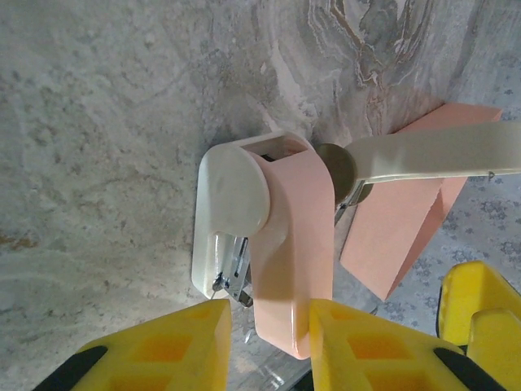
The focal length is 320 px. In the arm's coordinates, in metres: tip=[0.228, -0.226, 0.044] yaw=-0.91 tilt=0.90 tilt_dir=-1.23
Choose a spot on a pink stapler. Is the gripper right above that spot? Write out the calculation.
Pink stapler: pixel (263, 235)
Where the gripper would land: (269, 316)
Error right in the image ≈ 0.007 m
Error up in the image ≈ 0.022 m
Image right, in the arm's axes = (cos(yaw), sin(yaw)) = (cos(-0.91), sin(-0.91)) = (0.614, -0.790)
Image up, in the arm's axes = (-sin(yaw), cos(yaw)) = (0.790, 0.614)
Move = error right × image right + error up × image up = 0.007 × (0.614, -0.790) + 0.022 × (0.790, 0.614) = (0.022, 0.008) m
Goal = tip + move = (0.228, -0.226) + (0.022, 0.008) = (0.250, -0.218) m
Length of the move = √(0.022² + 0.008²) = 0.023 m
Lined up (within 0.02 m)? 0.023 ≥ 0.02, so no
